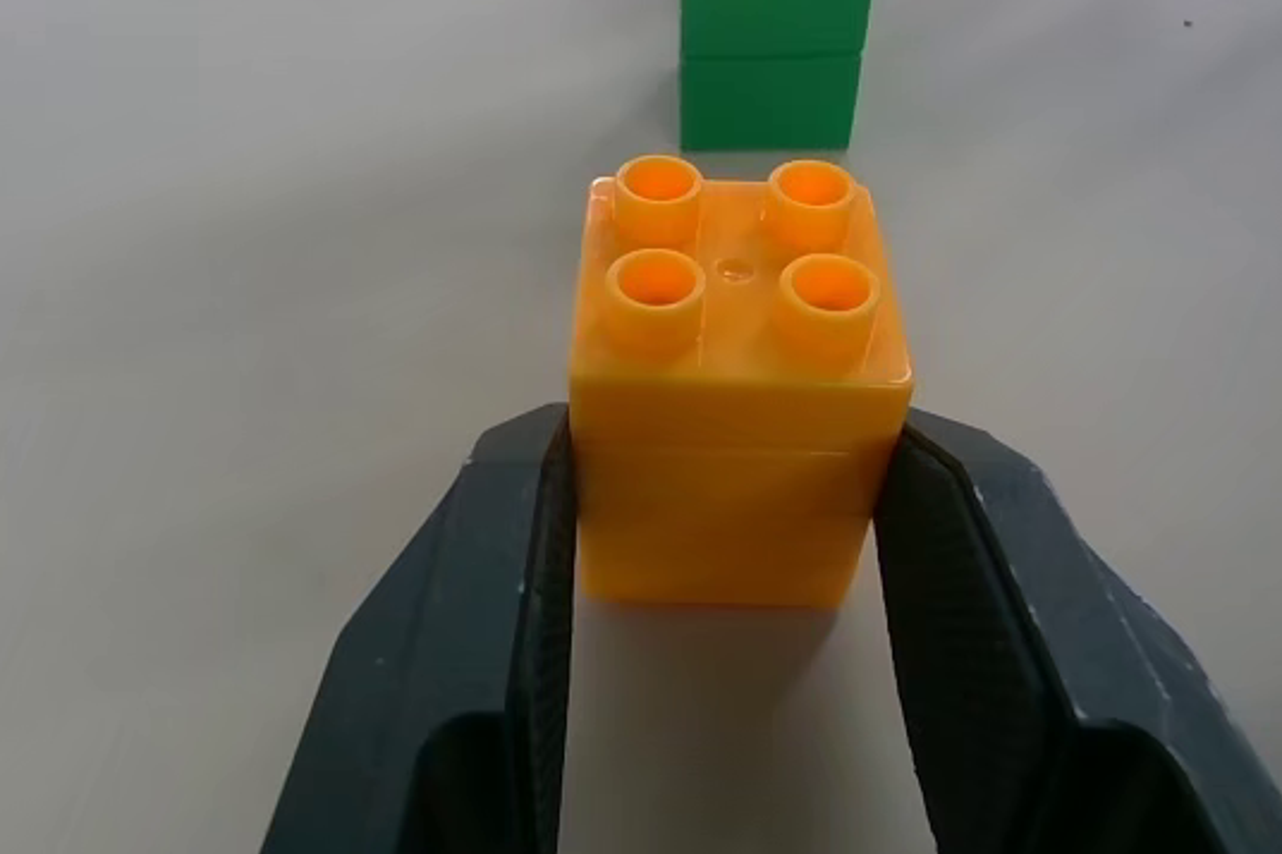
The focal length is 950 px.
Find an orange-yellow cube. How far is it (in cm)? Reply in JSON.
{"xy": [740, 379], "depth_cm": 8.4}
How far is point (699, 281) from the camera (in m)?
0.09
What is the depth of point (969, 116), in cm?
17.1
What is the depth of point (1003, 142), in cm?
16.5
